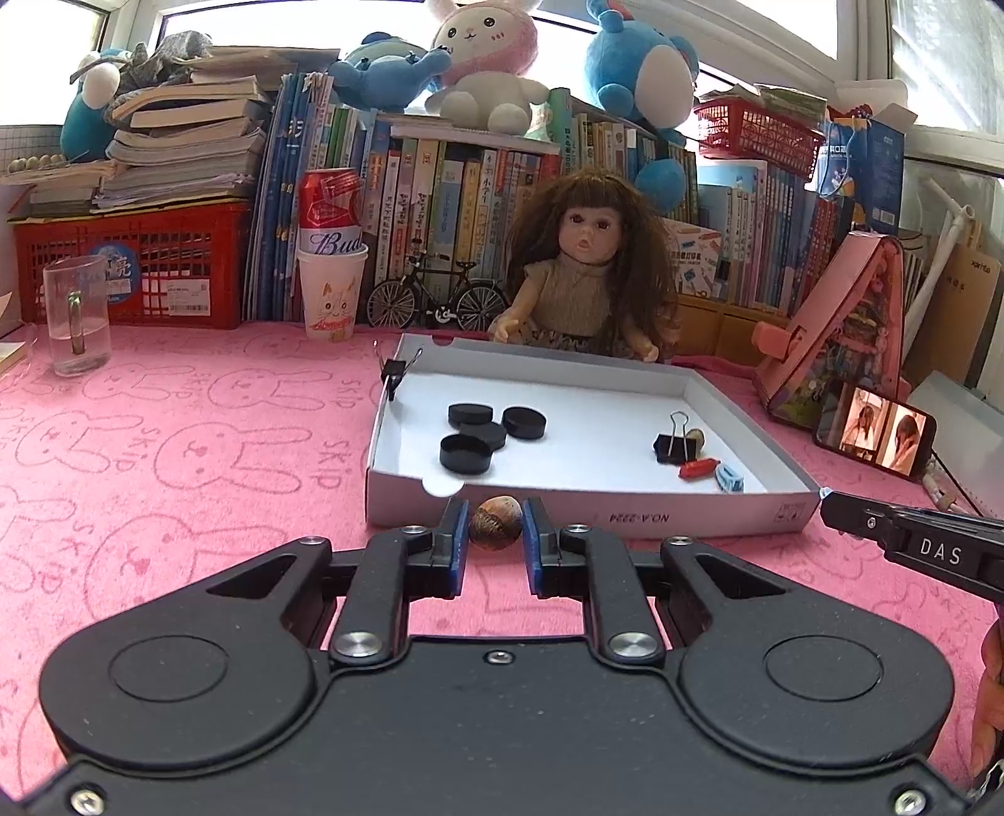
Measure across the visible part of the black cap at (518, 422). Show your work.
Actual size ≈ 3.3 cm
Edge pixels: (502, 419), (545, 427)
Apparent size = √((545 − 502)² + (427 − 419)²) = 44 px
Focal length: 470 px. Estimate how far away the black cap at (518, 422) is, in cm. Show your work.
Depth = focal length × actual size ÷ apparent size = 470 × 3.3 ÷ 44 = 35.2 cm
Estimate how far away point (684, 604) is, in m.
0.078
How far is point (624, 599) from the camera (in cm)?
7.2
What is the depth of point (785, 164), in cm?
58.8
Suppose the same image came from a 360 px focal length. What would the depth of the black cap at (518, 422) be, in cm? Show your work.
Depth = focal length × actual size ÷ apparent size = 360 × 3.3 ÷ 44 = 27.0 cm
